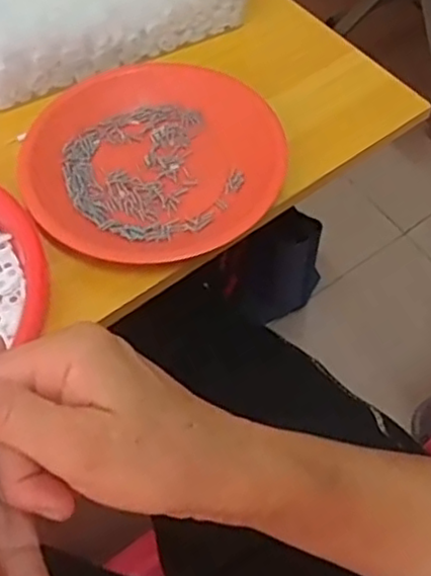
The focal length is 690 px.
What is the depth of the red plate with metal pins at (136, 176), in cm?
53.9
